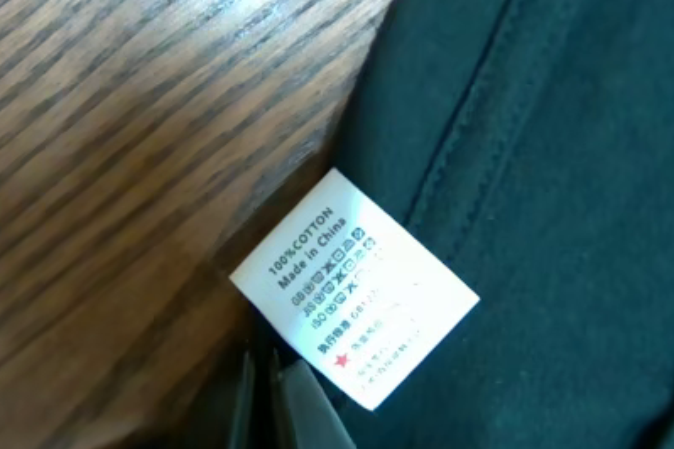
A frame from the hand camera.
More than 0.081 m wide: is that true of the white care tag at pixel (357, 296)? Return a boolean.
false
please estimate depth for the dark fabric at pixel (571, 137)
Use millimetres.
The camera is 96 mm from the dark fabric at pixel (571, 137).
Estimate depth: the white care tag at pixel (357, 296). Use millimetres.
Around 92 mm.
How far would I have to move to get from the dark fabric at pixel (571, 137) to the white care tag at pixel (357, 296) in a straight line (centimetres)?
Looks like 4.7 cm.
